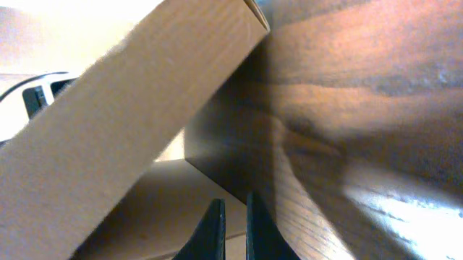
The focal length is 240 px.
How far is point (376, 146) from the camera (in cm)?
6.8
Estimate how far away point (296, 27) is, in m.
0.095
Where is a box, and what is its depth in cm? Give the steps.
Pixel: (81, 154)
Endpoints: (73, 84), (155, 156)
Size in pixels = sqrt((155 - 73)^2 + (156 - 84)^2) = 109 px
True size: about 3.6 cm
Depth = focal length * true size / size in pixels = 240 * 3.6 / 109 = 7.9 cm
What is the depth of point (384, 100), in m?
0.065
